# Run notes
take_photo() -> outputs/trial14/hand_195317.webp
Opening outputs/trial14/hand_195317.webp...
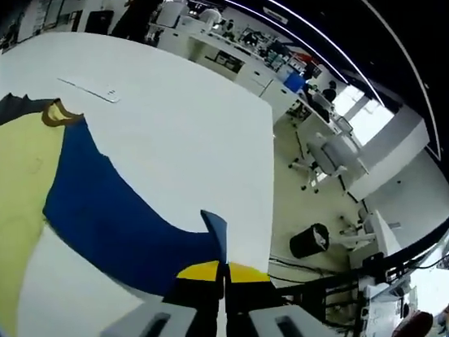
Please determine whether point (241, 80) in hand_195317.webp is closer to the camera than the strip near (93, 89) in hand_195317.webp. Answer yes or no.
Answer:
no
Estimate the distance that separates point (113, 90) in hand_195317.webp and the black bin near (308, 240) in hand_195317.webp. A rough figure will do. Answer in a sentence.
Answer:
Measured point to point, point (113, 90) in hand_195317.webp and the black bin near (308, 240) in hand_195317.webp are 60 in apart.
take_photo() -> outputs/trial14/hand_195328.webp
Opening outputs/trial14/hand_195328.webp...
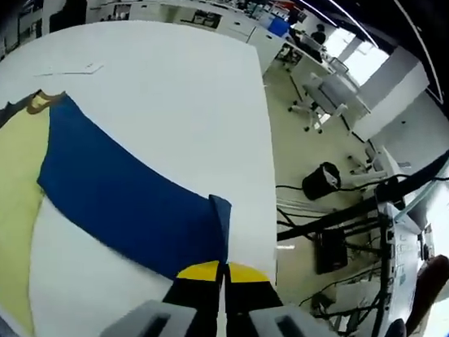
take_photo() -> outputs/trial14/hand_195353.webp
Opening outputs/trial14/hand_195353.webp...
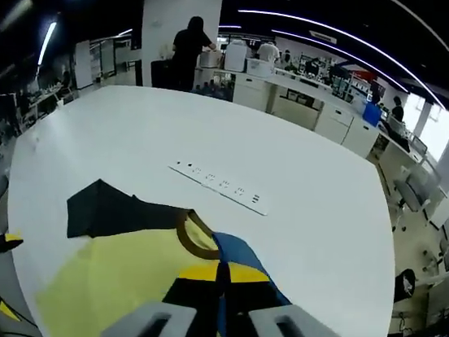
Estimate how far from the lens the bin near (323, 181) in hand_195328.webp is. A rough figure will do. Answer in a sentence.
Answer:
Relative to the camera, the bin near (323, 181) in hand_195328.webp sits at a depth of 48 in.
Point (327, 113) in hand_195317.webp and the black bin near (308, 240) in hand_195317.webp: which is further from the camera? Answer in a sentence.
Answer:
Looking at point (327, 113) in hand_195317.webp and the black bin near (308, 240) in hand_195317.webp, the one further back is point (327, 113) in hand_195317.webp.
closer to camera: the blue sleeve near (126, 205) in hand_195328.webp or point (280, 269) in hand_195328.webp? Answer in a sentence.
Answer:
Between the blue sleeve near (126, 205) in hand_195328.webp and point (280, 269) in hand_195328.webp, the lens is nearest to the blue sleeve near (126, 205) in hand_195328.webp.
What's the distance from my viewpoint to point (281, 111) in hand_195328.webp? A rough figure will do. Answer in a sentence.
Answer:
The estimated depth of point (281, 111) in hand_195328.webp from the camera is 77 in.
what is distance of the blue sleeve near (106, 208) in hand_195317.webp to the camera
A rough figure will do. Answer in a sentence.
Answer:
The blue sleeve near (106, 208) in hand_195317.webp has a depth from the camera of 7 in.
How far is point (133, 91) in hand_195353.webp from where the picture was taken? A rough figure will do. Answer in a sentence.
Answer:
The camera is separated from point (133, 91) in hand_195353.webp by 42 in.
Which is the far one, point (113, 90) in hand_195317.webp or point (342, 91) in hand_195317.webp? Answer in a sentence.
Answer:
Out of point (113, 90) in hand_195317.webp and point (342, 91) in hand_195317.webp, the one further from the camera is point (342, 91) in hand_195317.webp.
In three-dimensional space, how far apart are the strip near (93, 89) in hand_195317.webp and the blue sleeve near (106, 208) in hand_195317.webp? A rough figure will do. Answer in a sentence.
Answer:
distance from the strip near (93, 89) in hand_195317.webp to the blue sleeve near (106, 208) in hand_195317.webp is roughly 14 in
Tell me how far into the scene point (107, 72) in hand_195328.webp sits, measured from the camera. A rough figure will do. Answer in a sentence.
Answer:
As far as I can tell, point (107, 72) in hand_195328.webp is 11 in from the camera.
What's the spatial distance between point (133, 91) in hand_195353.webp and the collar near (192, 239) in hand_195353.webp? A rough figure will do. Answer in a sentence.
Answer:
Between point (133, 91) in hand_195353.webp and the collar near (192, 239) in hand_195353.webp, the distance is 49 in.
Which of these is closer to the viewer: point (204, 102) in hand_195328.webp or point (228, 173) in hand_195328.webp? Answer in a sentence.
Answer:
In the depth comparison of point (204, 102) in hand_195328.webp and point (228, 173) in hand_195328.webp, the closer one is point (228, 173) in hand_195328.webp.
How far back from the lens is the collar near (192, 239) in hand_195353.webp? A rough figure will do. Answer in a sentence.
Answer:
The camera is separated from the collar near (192, 239) in hand_195353.webp by 12 in.
